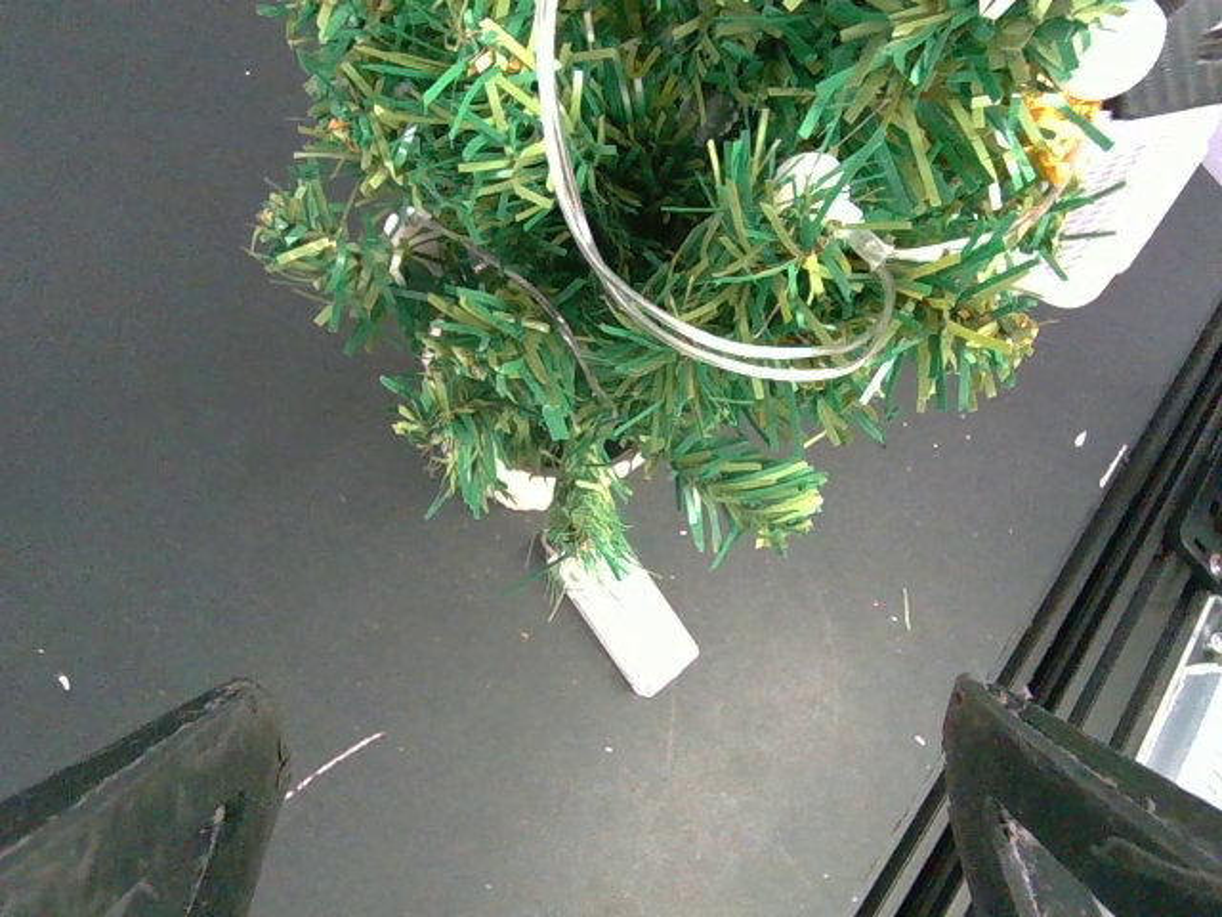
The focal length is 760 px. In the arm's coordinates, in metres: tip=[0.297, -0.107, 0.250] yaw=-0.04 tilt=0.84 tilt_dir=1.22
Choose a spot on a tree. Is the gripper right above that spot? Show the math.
Tree: pixel (688, 251)
Spot straight below the gripper: (435, 726)
Gap right in the image ≈ 0.021 m
Gap up in the image ≈ 0.088 m
Image right, in the arm's axes = (cos(yaw), sin(yaw)) = (cos(-0.04), sin(-0.04)) = (0.999, -0.040)
Image up, in the arm's axes = (-sin(yaw), cos(yaw)) = (0.040, 0.999)
Move = gap right × image right + gap up × image up = 0.021 × (0.999, -0.040) + 0.088 × (0.040, 0.999) = (0.024, 0.087) m
Target = tip + move = (0.297, -0.107) + (0.024, 0.087) = (0.321, -0.020) m
Distance to move = √(0.024² + 0.087²) = 0.090 m
Lined up (within 0.02 m)? 0.090 ≥ 0.02, so no
